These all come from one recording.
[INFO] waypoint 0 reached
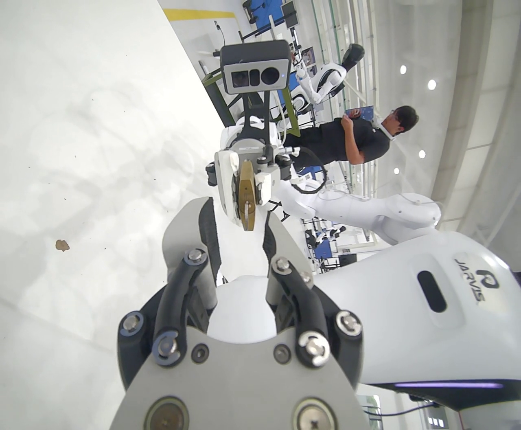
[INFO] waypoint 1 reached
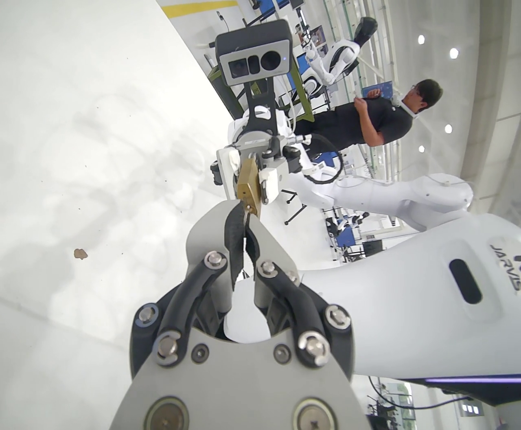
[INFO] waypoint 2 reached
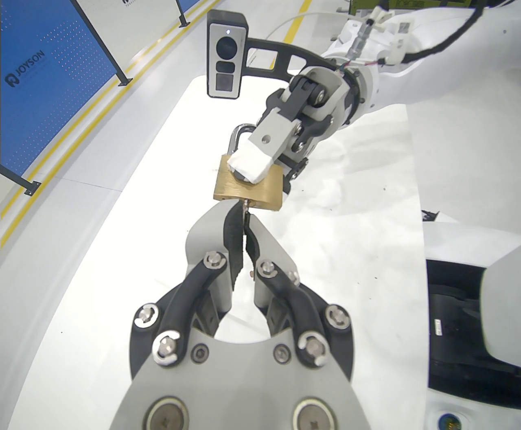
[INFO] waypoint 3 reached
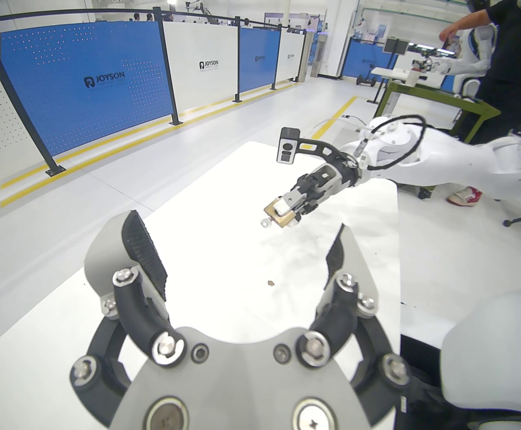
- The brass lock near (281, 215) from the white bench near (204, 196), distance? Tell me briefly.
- Straight line: 0.314 metres.
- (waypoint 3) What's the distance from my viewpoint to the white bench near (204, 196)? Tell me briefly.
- Roughly 0.566 metres.
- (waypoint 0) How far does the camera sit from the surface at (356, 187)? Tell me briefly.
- 5.482 metres from the camera.
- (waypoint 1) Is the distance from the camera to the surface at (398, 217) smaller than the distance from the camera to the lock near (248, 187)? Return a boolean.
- false
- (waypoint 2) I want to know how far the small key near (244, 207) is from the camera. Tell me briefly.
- It's roughly 0.128 metres from the lens.
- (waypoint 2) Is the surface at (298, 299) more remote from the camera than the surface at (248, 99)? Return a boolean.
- false
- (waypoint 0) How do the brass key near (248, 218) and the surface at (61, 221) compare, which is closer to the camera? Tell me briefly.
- the brass key near (248, 218)
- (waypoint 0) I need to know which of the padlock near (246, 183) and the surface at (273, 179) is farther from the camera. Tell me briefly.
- The surface at (273, 179) is more distant.
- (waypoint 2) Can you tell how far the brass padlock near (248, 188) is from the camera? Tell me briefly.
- Looks like 0.125 metres.
